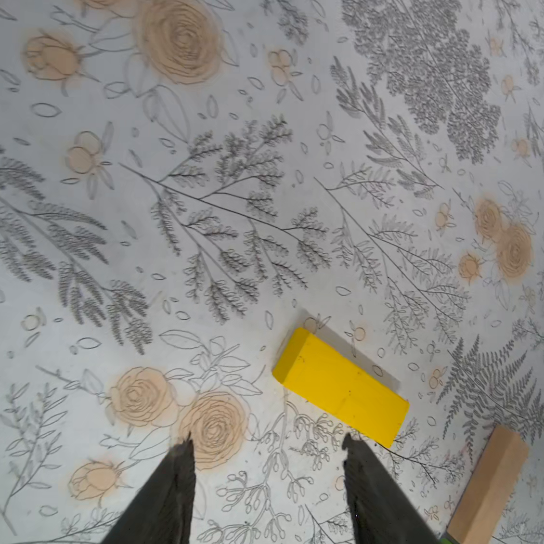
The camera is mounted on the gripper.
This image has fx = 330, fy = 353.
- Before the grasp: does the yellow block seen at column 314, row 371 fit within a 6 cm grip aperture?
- Yes.
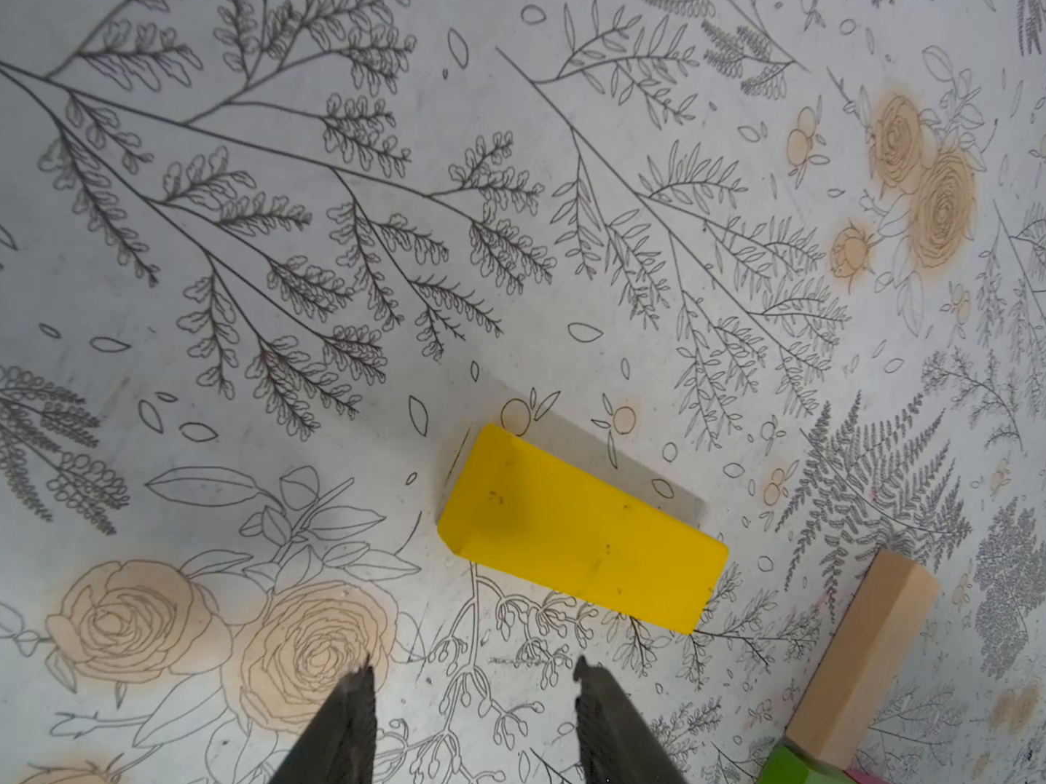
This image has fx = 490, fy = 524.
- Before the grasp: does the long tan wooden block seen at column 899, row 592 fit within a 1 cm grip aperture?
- No.
